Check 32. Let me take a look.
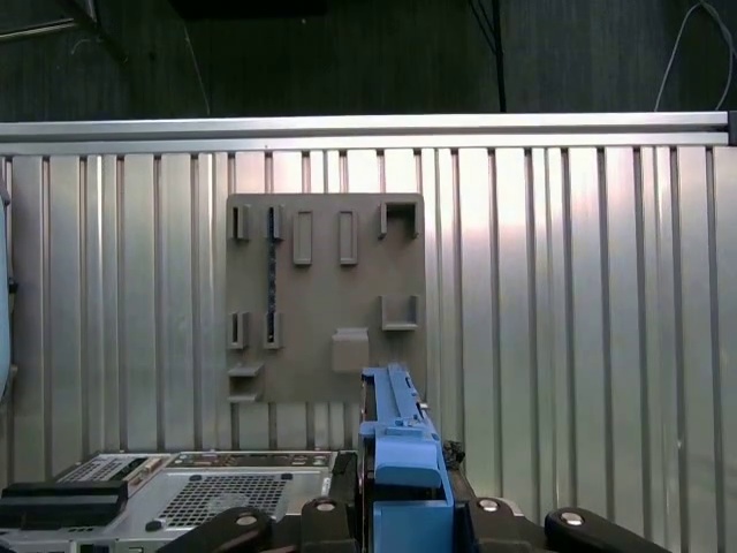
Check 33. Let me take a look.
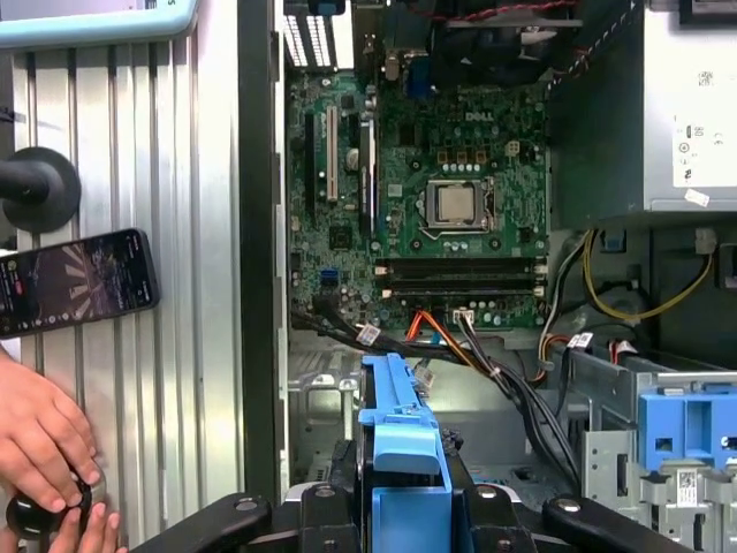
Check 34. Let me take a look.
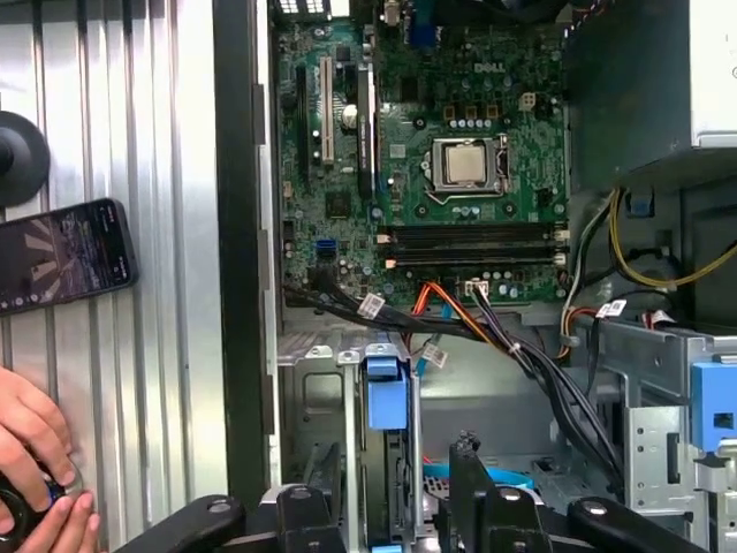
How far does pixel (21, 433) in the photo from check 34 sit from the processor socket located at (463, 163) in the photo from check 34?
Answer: ~0.431 metres
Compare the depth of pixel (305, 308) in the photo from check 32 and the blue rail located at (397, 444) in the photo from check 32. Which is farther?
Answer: Pixel (305, 308) in the photo from check 32 is deeper.
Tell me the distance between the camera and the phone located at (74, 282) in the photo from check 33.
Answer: 0.434 metres, roughly.
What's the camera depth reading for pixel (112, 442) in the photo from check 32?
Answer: Roughly 0.475 metres.
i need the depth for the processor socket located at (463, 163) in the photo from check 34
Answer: It's roughly 0.385 metres from the lens.
